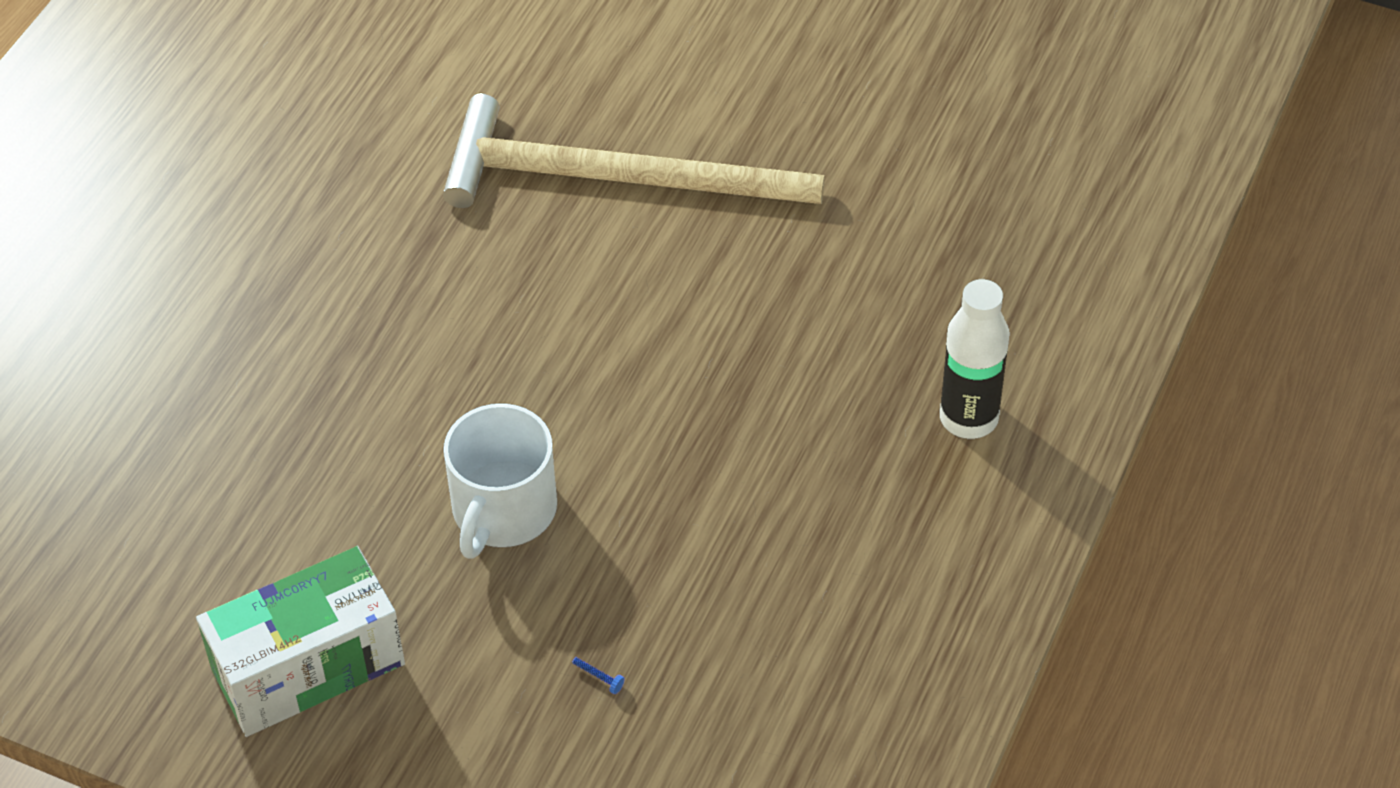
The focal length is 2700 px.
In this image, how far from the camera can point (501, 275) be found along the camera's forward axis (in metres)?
2.264

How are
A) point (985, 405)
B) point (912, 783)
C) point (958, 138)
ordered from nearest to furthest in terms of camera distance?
point (912, 783)
point (985, 405)
point (958, 138)

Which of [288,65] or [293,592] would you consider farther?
[288,65]

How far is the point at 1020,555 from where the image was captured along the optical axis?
2.085 meters

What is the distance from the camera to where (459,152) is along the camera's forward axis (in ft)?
7.601

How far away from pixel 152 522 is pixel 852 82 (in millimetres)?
735

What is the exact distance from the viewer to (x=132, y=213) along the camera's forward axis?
90.98 inches

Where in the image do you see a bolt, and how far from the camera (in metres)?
[601, 675], 2.012 metres

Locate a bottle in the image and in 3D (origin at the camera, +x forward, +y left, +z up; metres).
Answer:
(975, 362), at (2.078, -0.212, 0.024)

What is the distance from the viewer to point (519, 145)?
2.320m

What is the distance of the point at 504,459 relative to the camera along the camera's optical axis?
213.8cm

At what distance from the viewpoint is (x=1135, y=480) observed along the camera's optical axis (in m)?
3.046

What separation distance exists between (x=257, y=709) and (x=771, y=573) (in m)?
0.403

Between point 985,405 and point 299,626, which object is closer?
point 299,626

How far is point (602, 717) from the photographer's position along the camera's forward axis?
2.001 m

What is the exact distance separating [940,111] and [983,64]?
0.232 ft

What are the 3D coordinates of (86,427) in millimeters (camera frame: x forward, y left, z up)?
(2171, 493, -27)

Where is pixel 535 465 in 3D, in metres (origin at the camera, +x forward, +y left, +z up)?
(2.131, 0.130, -0.056)

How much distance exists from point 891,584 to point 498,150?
53.9cm
